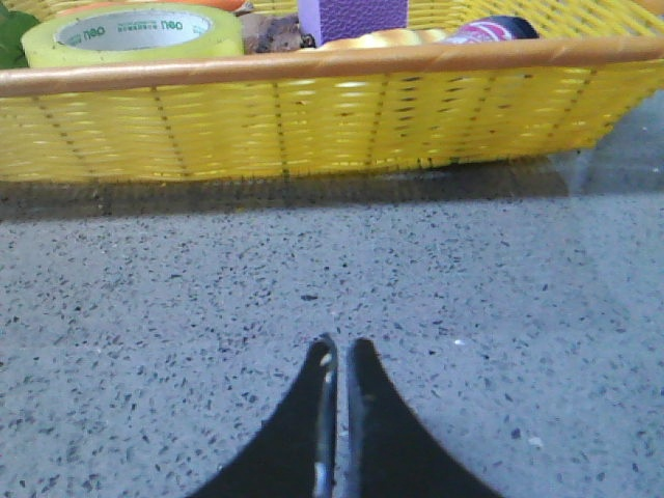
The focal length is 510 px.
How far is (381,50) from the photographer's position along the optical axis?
18.5cm

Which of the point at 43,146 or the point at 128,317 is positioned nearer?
the point at 128,317

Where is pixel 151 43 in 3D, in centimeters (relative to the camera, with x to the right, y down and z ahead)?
(-11.4, -12.1, 31.9)

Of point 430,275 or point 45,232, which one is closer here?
point 430,275

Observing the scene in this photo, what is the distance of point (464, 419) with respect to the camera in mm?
152

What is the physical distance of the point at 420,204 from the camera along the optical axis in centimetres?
24.2

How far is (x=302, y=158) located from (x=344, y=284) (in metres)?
0.069

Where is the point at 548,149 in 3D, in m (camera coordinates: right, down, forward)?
(0.102, -0.042, 0.246)

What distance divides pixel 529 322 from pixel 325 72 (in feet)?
0.380

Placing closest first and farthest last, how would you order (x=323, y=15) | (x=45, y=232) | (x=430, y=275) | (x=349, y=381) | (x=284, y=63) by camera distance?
(x=349, y=381) < (x=284, y=63) < (x=430, y=275) < (x=45, y=232) < (x=323, y=15)

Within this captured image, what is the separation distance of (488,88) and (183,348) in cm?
15.0

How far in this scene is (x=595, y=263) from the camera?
0.208m

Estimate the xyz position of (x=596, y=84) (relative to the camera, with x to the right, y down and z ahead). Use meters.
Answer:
(0.103, -0.061, 0.203)

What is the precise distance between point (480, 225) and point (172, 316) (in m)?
0.136

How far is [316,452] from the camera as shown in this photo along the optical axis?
2.85 inches

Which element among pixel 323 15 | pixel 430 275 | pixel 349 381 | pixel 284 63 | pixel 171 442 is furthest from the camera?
pixel 323 15

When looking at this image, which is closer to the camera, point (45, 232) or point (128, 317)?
point (128, 317)

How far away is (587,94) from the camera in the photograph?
209 mm

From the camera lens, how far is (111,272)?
206 mm

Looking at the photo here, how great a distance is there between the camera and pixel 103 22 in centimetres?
30.1

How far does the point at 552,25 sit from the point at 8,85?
29.3cm

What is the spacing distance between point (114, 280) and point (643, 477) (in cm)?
18.8

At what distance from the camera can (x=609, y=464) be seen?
141 millimetres
